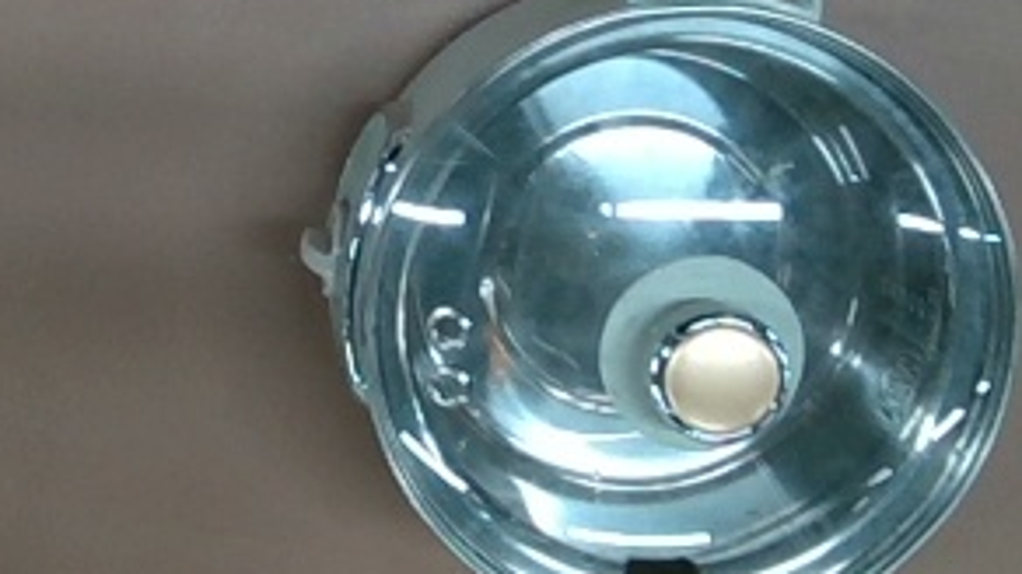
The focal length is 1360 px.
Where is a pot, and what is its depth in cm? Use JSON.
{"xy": [663, 376], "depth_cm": 44.0}
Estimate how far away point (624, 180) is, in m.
0.575
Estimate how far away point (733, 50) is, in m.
0.501
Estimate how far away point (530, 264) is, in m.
0.578
